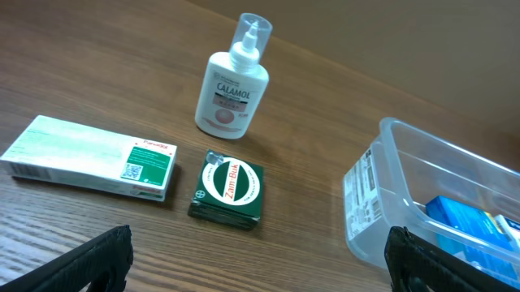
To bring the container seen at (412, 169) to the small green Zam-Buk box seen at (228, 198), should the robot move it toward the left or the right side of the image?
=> left
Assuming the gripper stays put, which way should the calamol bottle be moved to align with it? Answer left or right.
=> right
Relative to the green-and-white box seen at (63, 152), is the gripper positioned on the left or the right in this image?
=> right
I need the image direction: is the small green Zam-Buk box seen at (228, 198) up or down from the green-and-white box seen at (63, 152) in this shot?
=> down
